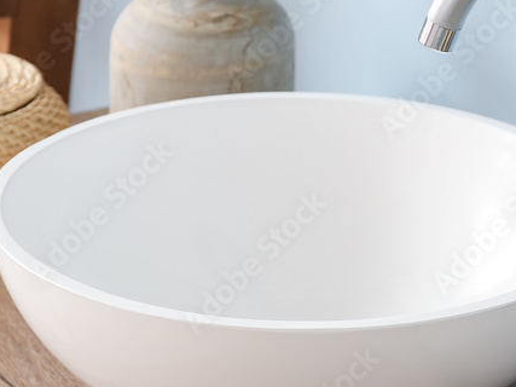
> Tell me the distance between the camera and the ceramic vase.
Options: 36cm | 19cm | 132cm | 69cm
132cm
> What is the distance between the camera and the spot at pixel (106,220)?
Options: 120cm | 216cm
120cm
> Estimate the distance from the camera to the spot at pixel (316,51).
Options: 620cm | 302cm | 147cm
147cm
> If you measured straight from the ceramic vase at (199,33) to the spot at pixel (106,220) with a ruler, what would you get?
Options: 19cm | 32cm
19cm
> Distance from the spot at pixel (108,220) to the spot at pixel (316,51)?
Options: 21cm | 52cm | 82cm | 33cm
33cm
